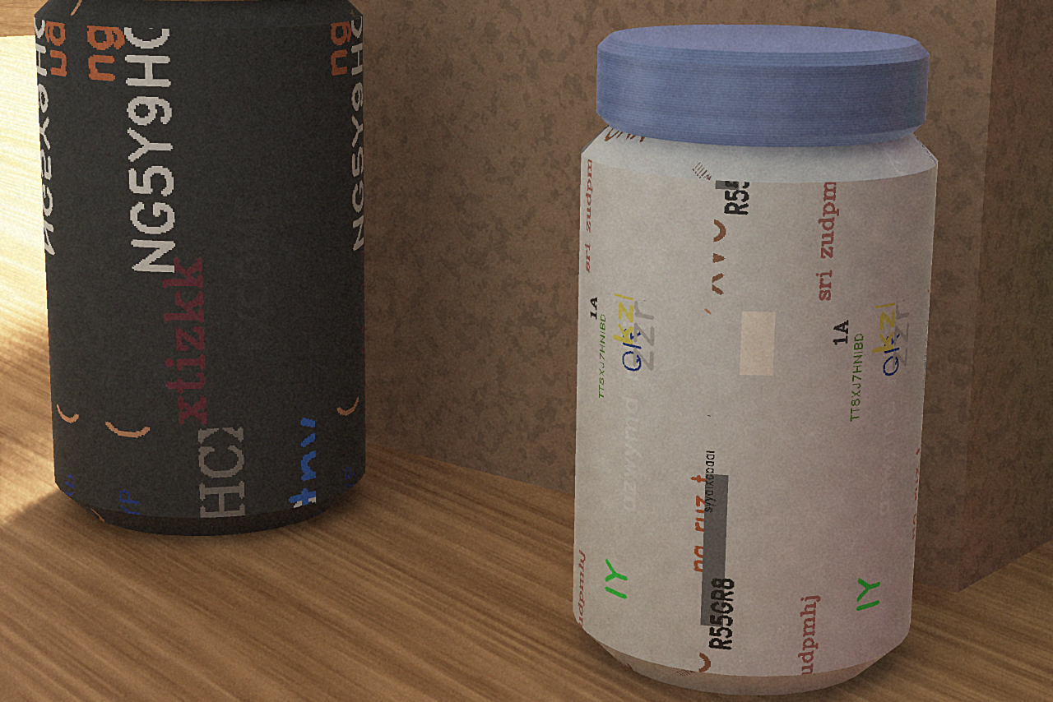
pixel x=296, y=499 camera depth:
430 mm
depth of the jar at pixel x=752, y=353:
333 mm
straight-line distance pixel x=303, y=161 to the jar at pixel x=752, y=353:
122 mm
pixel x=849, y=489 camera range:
342 mm
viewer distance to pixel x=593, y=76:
437 mm
